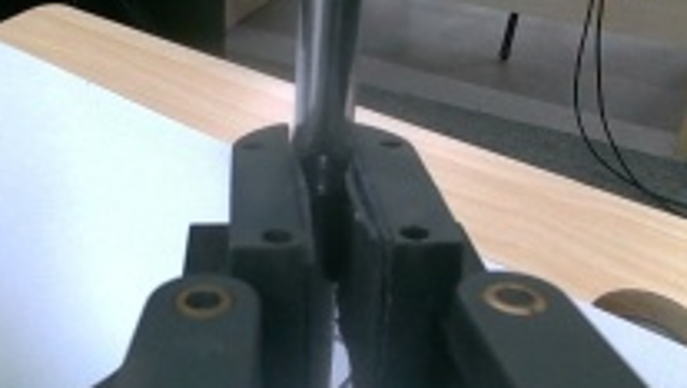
Input: What depth would a depth sensor at the camera report for the spot at pixel (297, 243)?
Output: Around 78 millimetres
Input: Seen from the camera, which is farther off, the spot at pixel (111, 144) or the spot at pixel (287, 316)?
Output: The spot at pixel (111, 144)
Input: Which is the more faraway one, the spot at pixel (466, 87) or the spot at pixel (668, 306)?
Output: The spot at pixel (466, 87)
Input: Compute the depth of the spot at pixel (61, 333) in camera coordinates.
Output: Around 304 millimetres
Input: What distance is the spot at pixel (214, 121) from the camera at?
Output: Around 468 millimetres
Input: Let me check the distance from the spot at pixel (466, 87) to the spot at pixel (61, 333).
Output: Around 1529 millimetres
